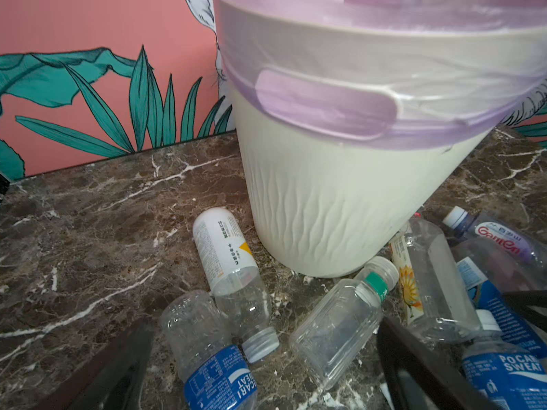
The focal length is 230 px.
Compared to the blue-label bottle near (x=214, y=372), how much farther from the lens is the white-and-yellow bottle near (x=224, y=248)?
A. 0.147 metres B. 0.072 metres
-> B
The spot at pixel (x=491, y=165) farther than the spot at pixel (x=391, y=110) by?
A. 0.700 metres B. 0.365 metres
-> B
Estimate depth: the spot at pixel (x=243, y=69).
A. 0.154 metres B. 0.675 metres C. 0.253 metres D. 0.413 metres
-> A
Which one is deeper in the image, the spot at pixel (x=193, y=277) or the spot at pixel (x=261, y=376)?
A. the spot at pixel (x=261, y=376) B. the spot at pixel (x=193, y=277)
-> B
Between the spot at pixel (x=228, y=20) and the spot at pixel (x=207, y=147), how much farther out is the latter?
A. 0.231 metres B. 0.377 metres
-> B
